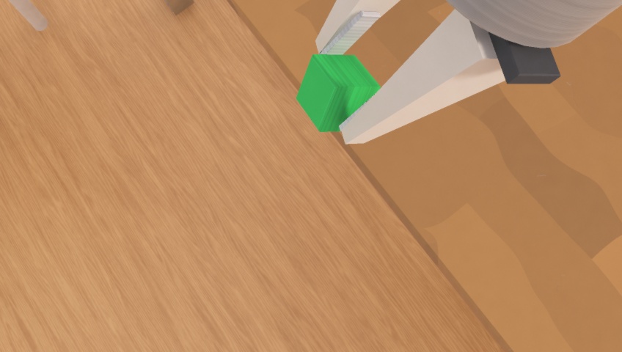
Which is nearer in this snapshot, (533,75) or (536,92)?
(533,75)

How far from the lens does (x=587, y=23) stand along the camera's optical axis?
10.25 inches

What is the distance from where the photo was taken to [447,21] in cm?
28.3

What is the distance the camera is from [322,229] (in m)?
1.465

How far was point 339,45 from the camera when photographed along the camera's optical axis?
0.356 metres

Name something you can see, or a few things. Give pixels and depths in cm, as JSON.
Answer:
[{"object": "cube", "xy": [334, 89], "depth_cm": 34.4}]

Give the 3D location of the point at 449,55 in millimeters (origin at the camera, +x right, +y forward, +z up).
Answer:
(44, 284, 38)

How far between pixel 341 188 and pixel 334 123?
1.130 m

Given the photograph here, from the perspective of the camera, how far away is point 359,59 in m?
0.688

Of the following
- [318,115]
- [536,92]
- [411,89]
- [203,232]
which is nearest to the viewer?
[411,89]

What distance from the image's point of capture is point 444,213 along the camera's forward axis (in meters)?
0.634

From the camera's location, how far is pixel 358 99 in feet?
1.157

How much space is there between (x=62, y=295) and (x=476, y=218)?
104.6 cm

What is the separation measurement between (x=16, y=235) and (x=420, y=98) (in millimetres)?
1384

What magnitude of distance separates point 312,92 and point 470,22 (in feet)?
0.323

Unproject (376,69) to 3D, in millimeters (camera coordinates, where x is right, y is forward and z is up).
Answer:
(50, 682, 82)

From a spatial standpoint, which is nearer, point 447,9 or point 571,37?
point 571,37

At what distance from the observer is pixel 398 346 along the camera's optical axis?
4.520 feet
